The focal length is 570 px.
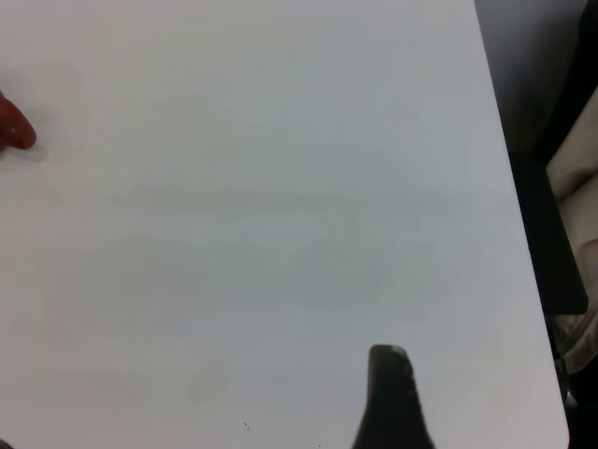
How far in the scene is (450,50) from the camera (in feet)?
2.125

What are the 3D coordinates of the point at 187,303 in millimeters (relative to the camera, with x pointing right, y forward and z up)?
(-92, 493, -64)

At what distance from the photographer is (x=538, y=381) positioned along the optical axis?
0.470 meters

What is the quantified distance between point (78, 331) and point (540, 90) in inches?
39.43

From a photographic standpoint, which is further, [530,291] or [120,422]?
[530,291]

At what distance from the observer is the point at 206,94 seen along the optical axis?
60.6 centimetres

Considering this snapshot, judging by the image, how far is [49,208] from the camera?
53.5 cm

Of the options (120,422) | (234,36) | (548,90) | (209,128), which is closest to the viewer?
(120,422)

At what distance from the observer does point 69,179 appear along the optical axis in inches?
21.68

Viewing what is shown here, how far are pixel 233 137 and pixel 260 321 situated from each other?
200 millimetres

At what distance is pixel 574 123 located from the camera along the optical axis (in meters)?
1.024

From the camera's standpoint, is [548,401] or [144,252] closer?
[548,401]

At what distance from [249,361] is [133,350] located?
0.097m

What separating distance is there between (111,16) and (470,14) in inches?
16.45

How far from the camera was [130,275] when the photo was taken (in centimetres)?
50.4

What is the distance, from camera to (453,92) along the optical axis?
0.618 metres

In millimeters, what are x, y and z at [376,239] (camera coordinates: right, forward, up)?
(77, 529, -10)

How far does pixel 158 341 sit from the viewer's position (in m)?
0.476

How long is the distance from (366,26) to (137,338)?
1.417 feet

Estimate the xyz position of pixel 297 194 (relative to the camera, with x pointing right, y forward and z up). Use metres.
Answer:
(0.004, 0.550, 0.034)

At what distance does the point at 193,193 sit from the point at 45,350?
0.188 metres

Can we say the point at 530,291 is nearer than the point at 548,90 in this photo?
Yes

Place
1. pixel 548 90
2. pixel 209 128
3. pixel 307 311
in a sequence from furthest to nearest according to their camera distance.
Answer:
1. pixel 548 90
2. pixel 209 128
3. pixel 307 311
